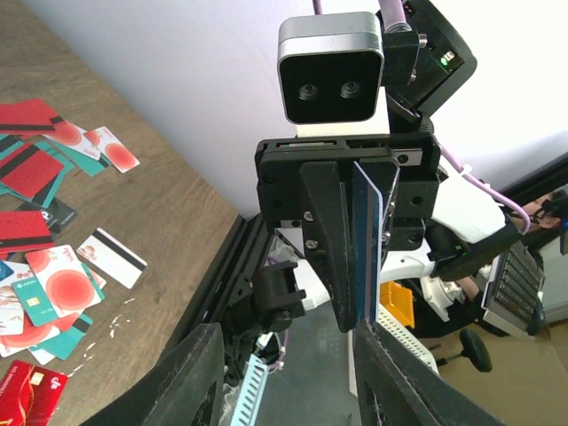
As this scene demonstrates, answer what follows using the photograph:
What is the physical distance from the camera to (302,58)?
5.42 inches

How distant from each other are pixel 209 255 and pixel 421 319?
1.121 meters

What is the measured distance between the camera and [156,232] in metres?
0.566

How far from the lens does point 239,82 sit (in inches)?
27.03

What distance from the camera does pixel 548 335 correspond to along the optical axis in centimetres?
269.8

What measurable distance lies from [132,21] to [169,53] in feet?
0.285

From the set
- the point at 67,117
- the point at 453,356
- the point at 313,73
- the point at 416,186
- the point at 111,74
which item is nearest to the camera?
the point at 313,73

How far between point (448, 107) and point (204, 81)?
1.553ft

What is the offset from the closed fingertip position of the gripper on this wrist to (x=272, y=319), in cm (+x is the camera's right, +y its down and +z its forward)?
(-2.3, 11.1, 39.6)

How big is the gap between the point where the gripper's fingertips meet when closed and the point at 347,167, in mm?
106

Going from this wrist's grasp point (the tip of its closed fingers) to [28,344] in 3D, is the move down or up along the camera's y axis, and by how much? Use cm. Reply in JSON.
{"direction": "down", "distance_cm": 9.7}

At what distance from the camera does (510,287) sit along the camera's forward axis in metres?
0.717

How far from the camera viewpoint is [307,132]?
0.677 ft

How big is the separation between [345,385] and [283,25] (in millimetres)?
720

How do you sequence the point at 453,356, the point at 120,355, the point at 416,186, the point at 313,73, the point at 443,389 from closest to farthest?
1. the point at 443,389
2. the point at 313,73
3. the point at 416,186
4. the point at 120,355
5. the point at 453,356

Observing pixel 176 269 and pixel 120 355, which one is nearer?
pixel 120 355

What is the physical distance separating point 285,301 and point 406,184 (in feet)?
1.061

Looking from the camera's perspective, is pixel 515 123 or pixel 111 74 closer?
pixel 515 123

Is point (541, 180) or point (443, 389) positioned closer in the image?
point (443, 389)

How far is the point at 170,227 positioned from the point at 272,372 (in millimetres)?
299

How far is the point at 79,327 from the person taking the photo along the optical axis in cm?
39.8

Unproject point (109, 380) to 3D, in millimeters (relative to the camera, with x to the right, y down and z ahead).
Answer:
(-204, 188, 393)

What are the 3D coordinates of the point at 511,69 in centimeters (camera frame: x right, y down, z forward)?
(38.4, -25.1, 58.9)

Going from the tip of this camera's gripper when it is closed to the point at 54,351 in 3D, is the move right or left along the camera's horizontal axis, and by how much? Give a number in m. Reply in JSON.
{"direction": "left", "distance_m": 0.249}

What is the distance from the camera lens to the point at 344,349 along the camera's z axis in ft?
2.569

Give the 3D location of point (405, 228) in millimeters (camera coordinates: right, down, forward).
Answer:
(69, 7, 205)

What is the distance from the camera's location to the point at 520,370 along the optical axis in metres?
2.559
